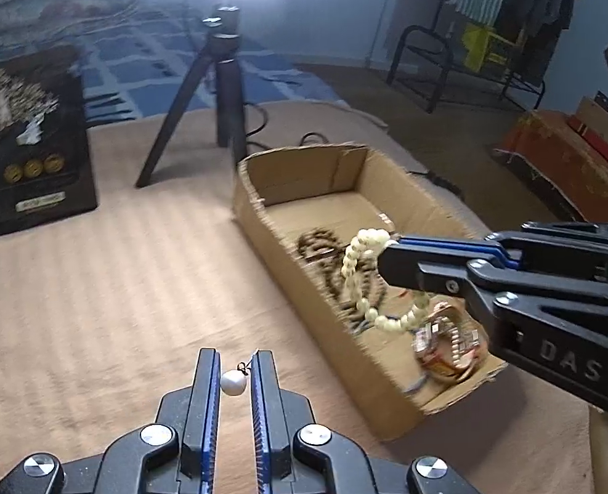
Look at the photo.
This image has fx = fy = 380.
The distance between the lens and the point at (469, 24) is 178 cm.
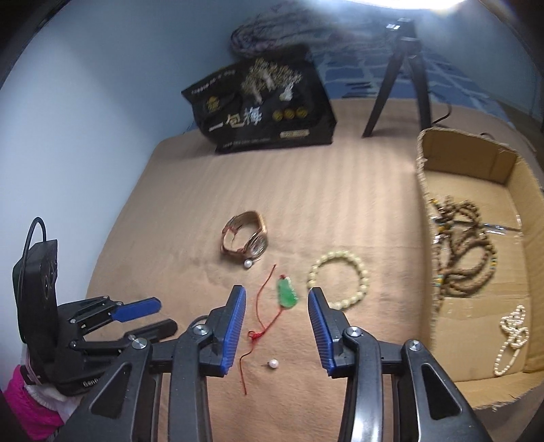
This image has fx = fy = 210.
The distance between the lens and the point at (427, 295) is 13 cm.
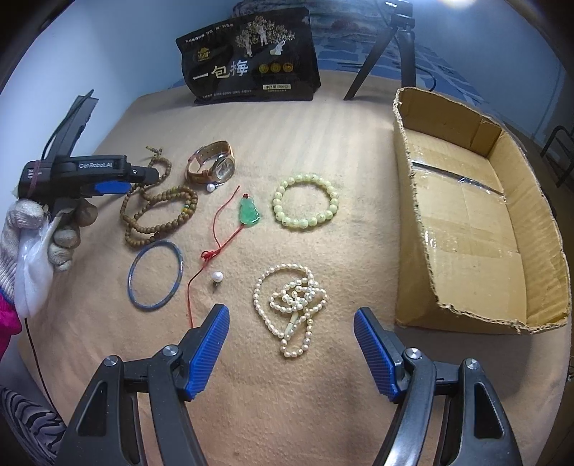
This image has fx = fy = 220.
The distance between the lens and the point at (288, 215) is 19 cm.
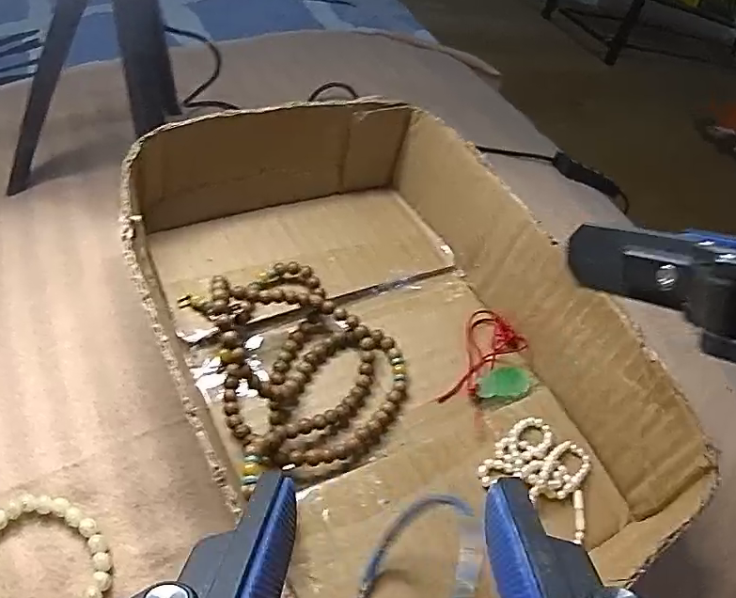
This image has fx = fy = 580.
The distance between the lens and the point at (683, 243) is 13 cm.
